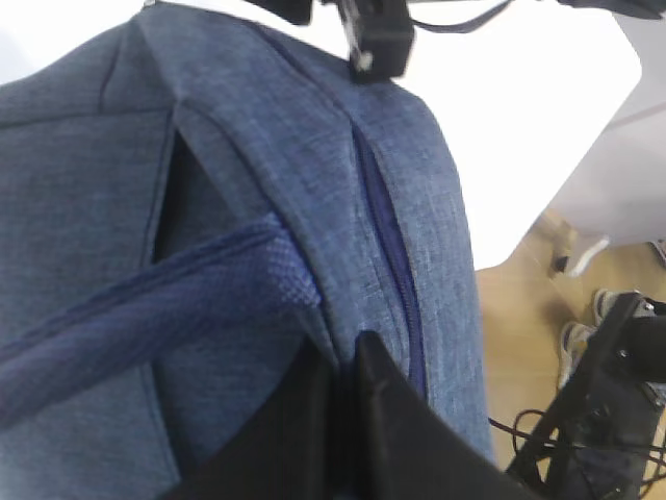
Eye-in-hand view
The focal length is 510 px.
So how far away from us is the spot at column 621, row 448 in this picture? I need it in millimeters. Looks like 542 millimeters.
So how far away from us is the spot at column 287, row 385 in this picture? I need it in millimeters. Looks like 92 millimeters.
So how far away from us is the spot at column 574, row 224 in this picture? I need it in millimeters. Looks like 1893 millimeters.
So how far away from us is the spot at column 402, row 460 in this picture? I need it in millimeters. Looks like 70 millimeters.
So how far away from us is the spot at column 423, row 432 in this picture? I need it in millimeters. Looks like 77 millimeters.
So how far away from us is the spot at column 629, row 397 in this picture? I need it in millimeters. Looks like 557 millimeters.
